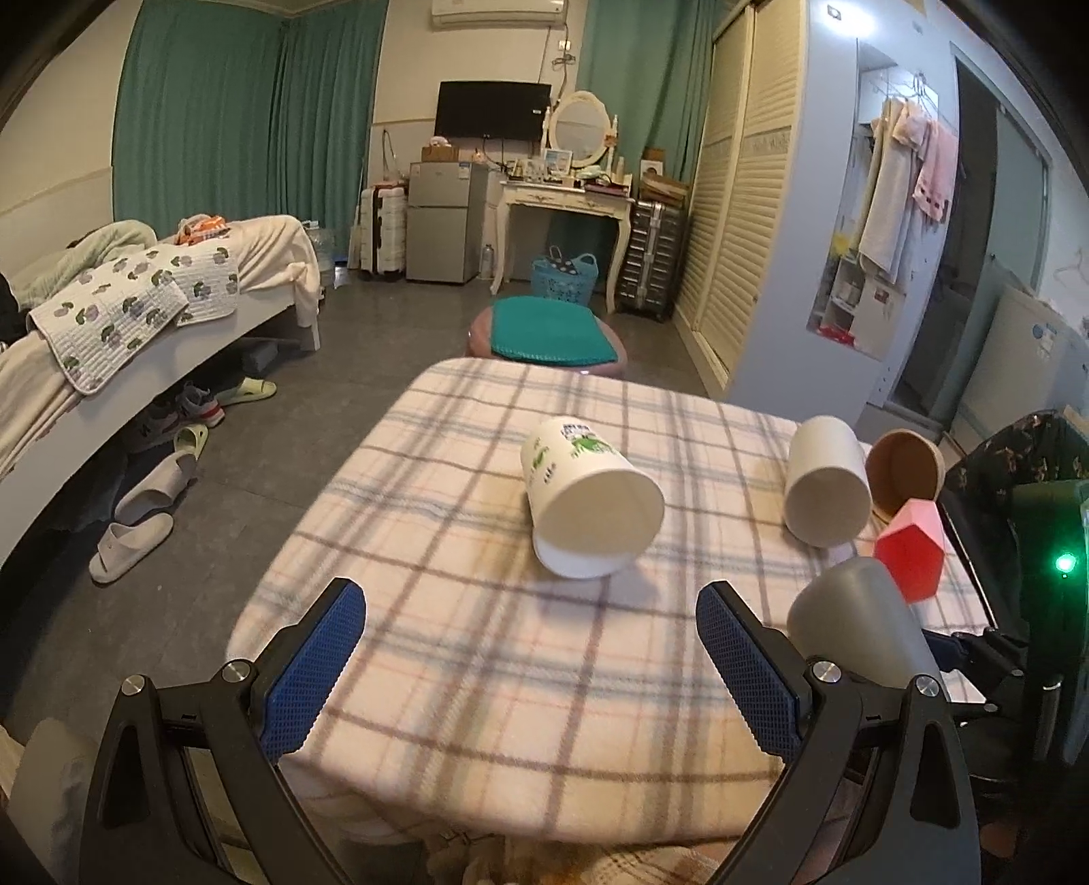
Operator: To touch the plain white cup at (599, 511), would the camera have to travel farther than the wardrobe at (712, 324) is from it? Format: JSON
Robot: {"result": "no"}
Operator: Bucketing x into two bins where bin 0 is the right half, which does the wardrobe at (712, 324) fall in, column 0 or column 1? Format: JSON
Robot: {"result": "column 0"}
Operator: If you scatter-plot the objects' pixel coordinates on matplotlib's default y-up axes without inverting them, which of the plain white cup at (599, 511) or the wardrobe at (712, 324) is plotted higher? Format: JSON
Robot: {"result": "the plain white cup"}
